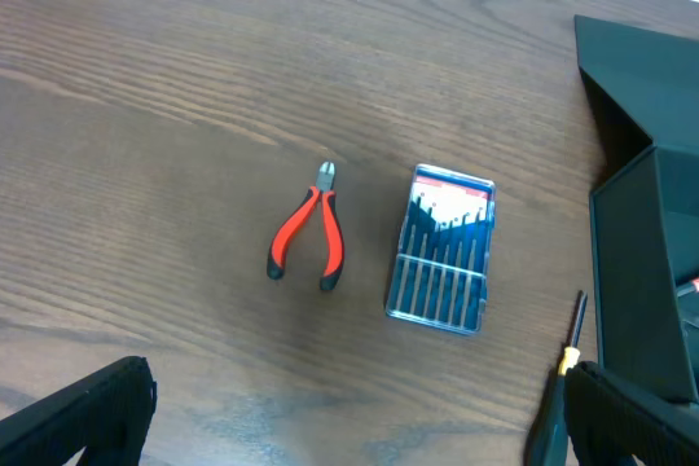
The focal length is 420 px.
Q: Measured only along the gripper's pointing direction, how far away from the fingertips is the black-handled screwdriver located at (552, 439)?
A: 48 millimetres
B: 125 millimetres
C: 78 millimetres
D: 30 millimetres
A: B: 125 millimetres
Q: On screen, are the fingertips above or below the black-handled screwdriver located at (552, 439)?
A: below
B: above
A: B: above
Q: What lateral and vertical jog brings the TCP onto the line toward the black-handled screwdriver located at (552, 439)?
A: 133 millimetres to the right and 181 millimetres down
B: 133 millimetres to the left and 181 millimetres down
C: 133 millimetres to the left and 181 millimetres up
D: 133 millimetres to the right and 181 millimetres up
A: A: 133 millimetres to the right and 181 millimetres down
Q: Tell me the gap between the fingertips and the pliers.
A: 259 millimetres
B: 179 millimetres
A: A: 259 millimetres
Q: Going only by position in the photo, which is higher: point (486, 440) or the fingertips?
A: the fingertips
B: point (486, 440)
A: A: the fingertips
